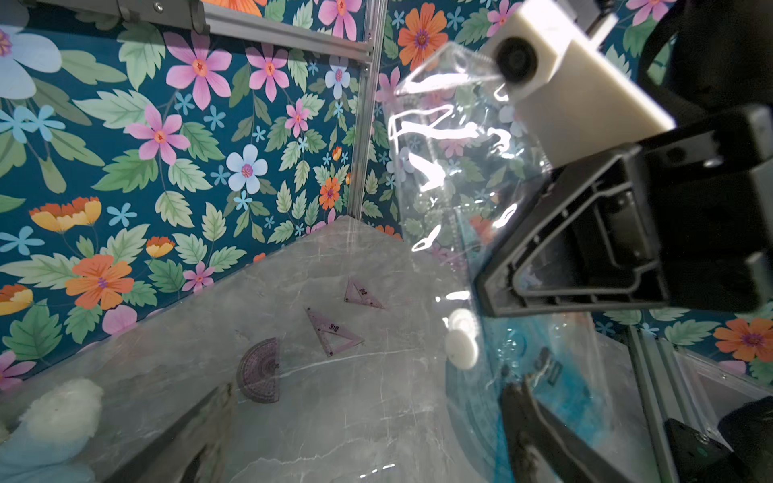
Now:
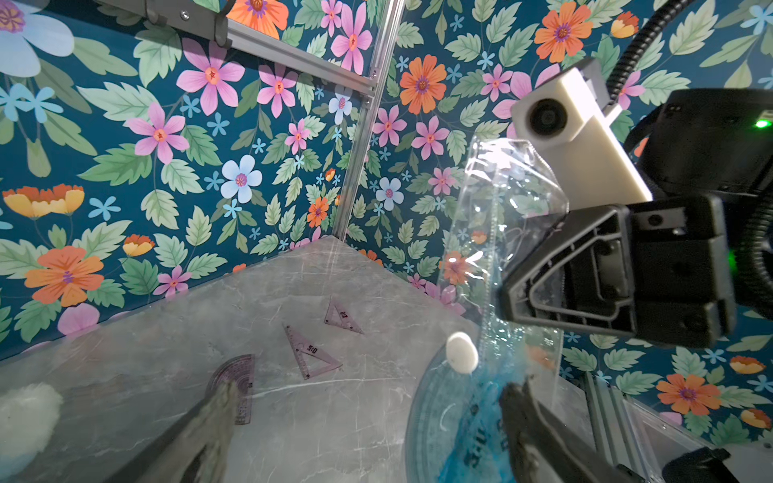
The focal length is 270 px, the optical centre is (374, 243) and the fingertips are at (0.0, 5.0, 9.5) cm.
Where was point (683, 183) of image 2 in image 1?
[729, 91]
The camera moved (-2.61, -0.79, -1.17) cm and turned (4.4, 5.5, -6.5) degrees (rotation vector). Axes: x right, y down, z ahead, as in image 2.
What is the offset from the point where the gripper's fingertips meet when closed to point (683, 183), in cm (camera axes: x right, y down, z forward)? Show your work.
In image 1: (729, 91)
Lens distortion: small, but non-square pixels can throw off triangulation
Depth ~ 16.5 cm
Right of the camera ~ 19.0 cm
Down from the camera ~ -3.4 cm
Offset = (right, down, depth) - fingertips = (19.0, -3.4, 16.5) - (0.0, 5.0, 9.5) = (19.0, -8.4, 7.0) cm
Between the fingers? no
